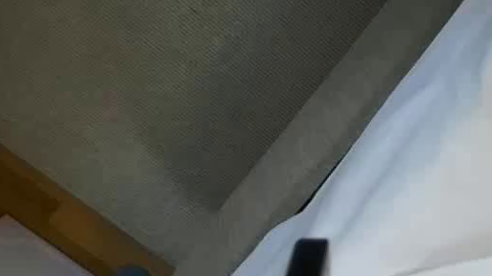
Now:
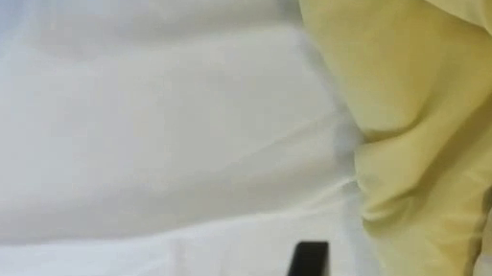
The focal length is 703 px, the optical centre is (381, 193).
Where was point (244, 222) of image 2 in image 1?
out of view
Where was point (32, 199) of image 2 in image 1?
[485, 226]
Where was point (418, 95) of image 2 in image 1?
out of view
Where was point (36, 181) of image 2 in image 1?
[488, 213]
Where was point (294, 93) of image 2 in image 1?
out of view
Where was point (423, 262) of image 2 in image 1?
out of view
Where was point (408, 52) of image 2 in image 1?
out of view
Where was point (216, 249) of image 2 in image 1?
out of view
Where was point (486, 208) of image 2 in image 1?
out of view
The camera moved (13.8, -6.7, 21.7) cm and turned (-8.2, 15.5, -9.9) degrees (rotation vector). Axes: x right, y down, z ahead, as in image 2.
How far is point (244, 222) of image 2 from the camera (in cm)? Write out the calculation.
Same point in image 1: out of view, so can't triangulate
Depth ≈ 47.3 cm
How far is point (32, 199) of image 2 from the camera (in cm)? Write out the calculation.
Same point in image 1: (485, 226)
Lens distortion: small
Without the rotation = (485, 226) rotated by (8.2, -15.5, 9.9) degrees = (296, 126)
Parallax in x = 296 - 32 = 264 px
Pixels from centre = 296 - 381 = -85 px
Depth = (focal length × move right - pixels from centre × move ahead) / parallax = (703 × 13.8 - (-85) × 21.7) / 264 = (9701.4 - (-1844.5)) / 264 = 11545.9 / 264 = 43.7 cm
